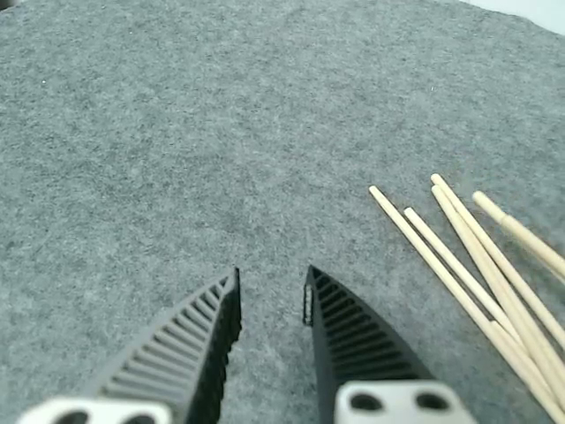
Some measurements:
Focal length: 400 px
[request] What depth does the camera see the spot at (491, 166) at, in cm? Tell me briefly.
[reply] Measured from the camera, the spot at (491, 166) is 22.4cm away.
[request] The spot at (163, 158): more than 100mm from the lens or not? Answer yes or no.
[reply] yes
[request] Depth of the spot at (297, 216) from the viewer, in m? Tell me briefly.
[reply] The spot at (297, 216) has a depth from the camera of 0.204m.
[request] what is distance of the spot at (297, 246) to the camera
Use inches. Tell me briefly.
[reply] Seen from the camera, the spot at (297, 246) lies at a depth of 7.7in.
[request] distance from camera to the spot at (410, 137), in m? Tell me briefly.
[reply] The camera is separated from the spot at (410, 137) by 0.233m.
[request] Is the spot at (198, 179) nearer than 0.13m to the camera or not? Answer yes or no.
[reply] no
